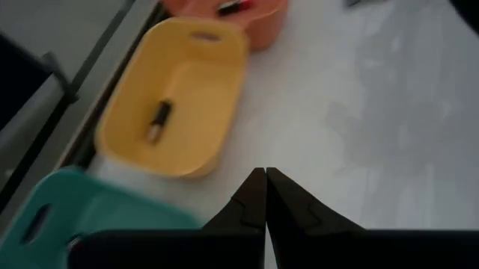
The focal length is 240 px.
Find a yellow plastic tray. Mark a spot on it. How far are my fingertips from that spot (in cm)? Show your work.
Where the fingertips would meet: pixel (263, 179), depth ≈ 11.0 cm
Yellow plastic tray: pixel (187, 66), depth ≈ 28.8 cm
Forward = object depth - fingertip depth = 28.8 - 11.0 = 17.8 cm
Right of the fingertips ≈ -7.4 cm
Down from the fingertips ≈ -10.3 cm
Total distance = sqrt(forward^2 + right^2 + down^2) = sqrt(17.8^2 + (-7.4)^2 + (-10.3)^2) = 21.9 cm
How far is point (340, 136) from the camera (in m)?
0.245
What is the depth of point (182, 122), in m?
0.267
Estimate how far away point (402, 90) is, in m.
0.255
